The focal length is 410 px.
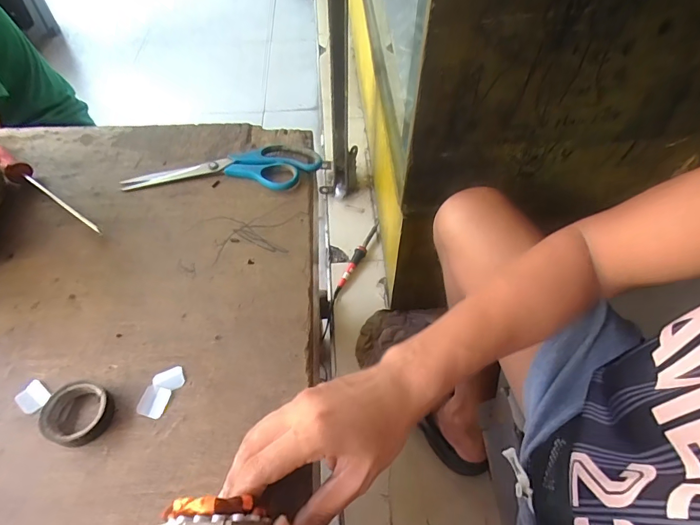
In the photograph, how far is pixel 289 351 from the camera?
1.210 ft

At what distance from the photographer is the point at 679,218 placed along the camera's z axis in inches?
11.53

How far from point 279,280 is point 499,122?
35.9 centimetres

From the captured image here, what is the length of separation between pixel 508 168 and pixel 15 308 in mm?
621

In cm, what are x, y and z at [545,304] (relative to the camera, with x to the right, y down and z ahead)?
(16.7, 3.5, 34.6)

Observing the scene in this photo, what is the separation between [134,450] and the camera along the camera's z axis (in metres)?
0.321

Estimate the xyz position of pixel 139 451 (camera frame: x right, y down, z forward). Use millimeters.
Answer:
(-164, 147, 320)

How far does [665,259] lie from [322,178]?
103.3cm

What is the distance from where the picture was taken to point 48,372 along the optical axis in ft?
1.169

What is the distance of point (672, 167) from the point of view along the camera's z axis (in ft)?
2.031

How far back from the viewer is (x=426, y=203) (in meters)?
0.657

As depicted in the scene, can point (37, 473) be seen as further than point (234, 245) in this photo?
No

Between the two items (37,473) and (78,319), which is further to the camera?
(78,319)

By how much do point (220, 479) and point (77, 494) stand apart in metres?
0.104

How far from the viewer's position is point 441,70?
18.44 inches

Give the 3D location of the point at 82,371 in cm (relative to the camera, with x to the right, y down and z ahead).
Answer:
(-23.2, 9.5, 35.8)

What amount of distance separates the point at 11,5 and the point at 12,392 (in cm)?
249.0

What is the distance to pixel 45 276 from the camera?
412 millimetres

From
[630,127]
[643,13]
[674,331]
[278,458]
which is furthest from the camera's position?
[630,127]

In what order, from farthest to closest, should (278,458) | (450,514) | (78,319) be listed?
(450,514) → (78,319) → (278,458)

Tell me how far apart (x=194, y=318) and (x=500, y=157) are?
1.522 feet

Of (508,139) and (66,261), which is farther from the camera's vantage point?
(508,139)

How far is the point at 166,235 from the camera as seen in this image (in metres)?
0.449
